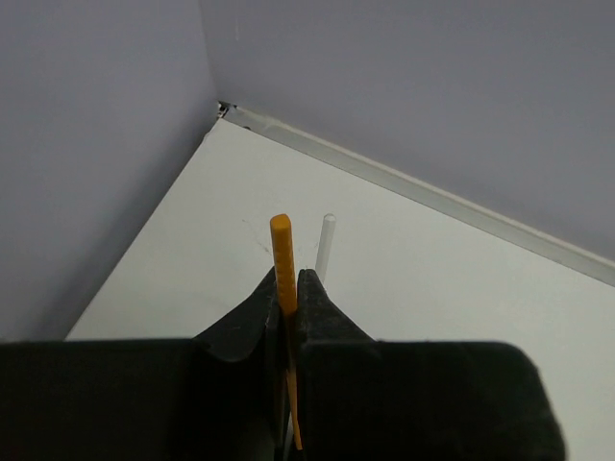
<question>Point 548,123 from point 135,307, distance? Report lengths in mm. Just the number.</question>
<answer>431</answer>
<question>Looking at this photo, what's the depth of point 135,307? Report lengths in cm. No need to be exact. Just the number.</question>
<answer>37</answer>
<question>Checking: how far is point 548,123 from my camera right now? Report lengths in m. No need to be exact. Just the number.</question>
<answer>0.34</answer>
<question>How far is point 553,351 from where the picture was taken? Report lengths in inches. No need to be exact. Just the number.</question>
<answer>16</answer>
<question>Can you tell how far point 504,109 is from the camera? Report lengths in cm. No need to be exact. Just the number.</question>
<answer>35</answer>
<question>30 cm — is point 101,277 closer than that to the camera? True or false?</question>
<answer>false</answer>
